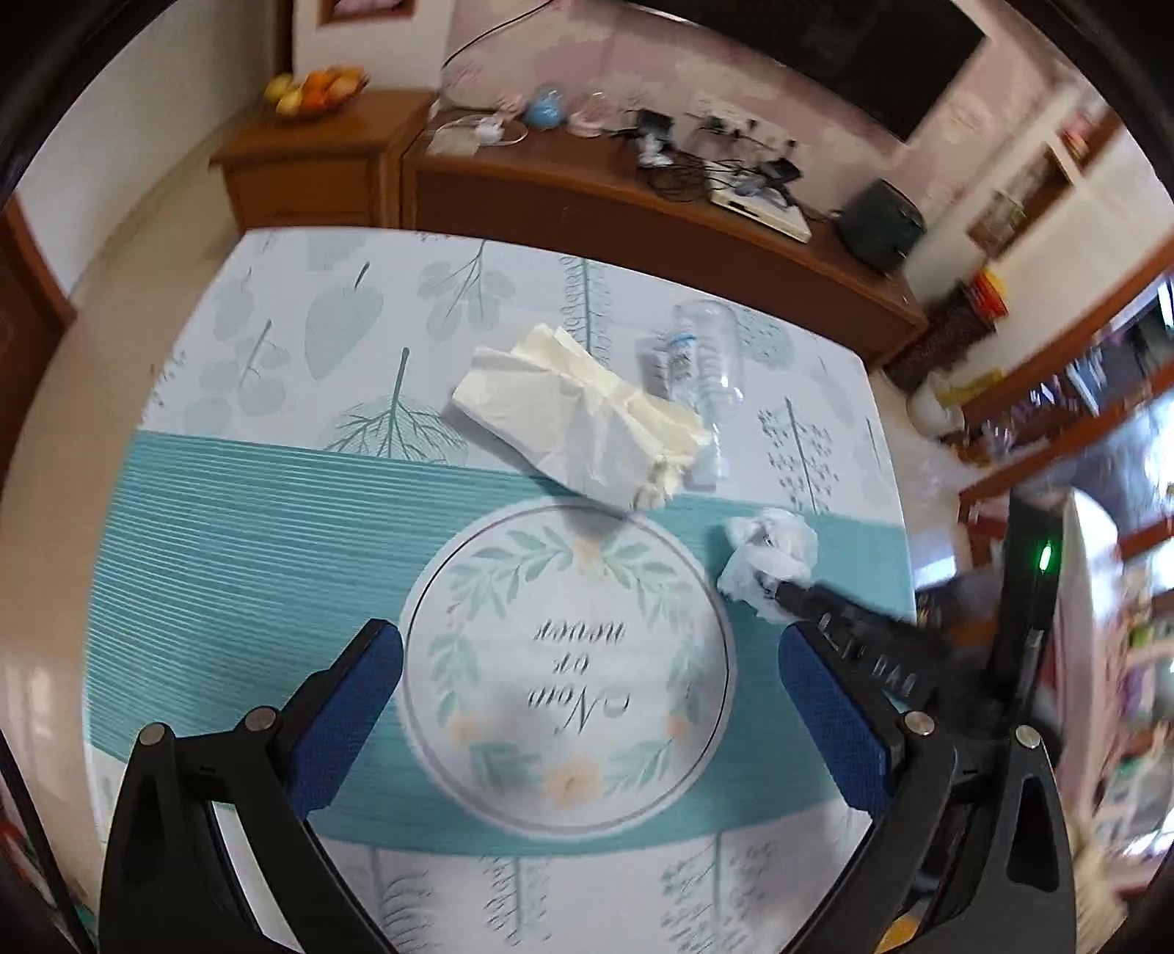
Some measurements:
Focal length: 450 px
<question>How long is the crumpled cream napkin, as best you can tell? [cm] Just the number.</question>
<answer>13.9</answer>
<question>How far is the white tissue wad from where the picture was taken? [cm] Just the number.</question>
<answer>25.4</answer>
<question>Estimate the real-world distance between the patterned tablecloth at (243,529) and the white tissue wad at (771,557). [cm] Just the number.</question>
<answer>31.6</answer>
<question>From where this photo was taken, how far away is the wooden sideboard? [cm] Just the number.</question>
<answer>92.6</answer>
